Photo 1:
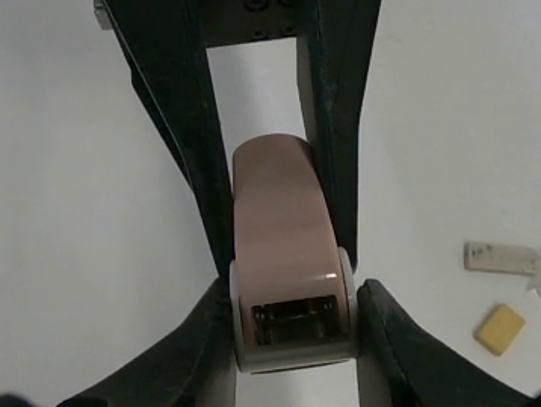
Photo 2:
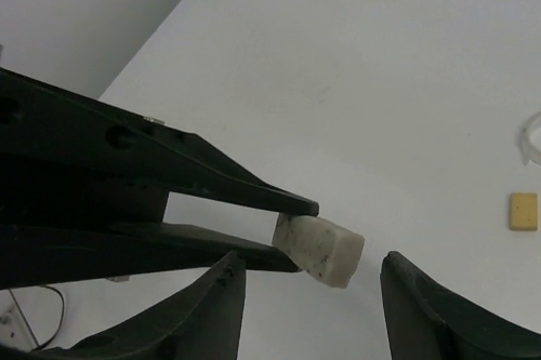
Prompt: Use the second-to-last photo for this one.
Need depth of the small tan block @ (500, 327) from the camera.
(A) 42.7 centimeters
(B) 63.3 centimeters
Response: A

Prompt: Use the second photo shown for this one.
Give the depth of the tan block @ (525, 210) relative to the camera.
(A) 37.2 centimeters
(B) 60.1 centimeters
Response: A

